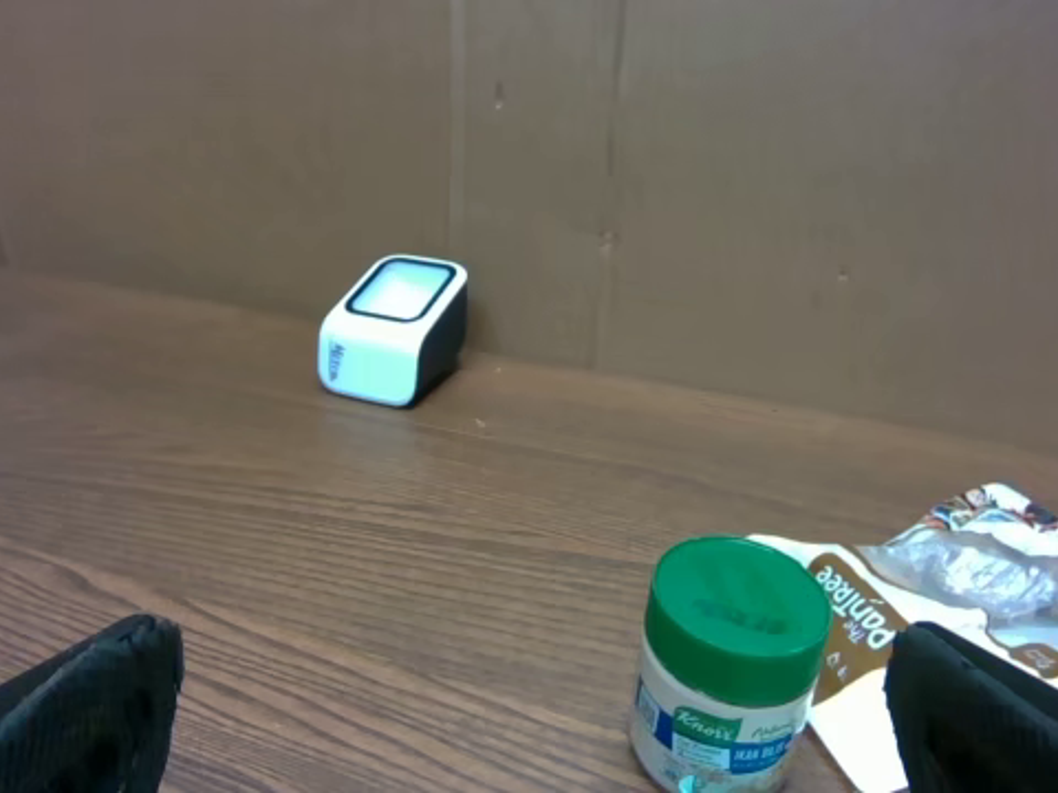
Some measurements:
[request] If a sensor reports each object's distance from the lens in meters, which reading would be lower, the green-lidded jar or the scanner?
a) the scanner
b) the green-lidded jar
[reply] b) the green-lidded jar
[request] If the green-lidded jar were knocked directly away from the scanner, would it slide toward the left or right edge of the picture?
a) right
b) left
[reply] a) right
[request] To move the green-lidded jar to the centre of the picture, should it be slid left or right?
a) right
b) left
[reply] b) left
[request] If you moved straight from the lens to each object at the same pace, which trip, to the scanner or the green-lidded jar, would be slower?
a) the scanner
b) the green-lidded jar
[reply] a) the scanner
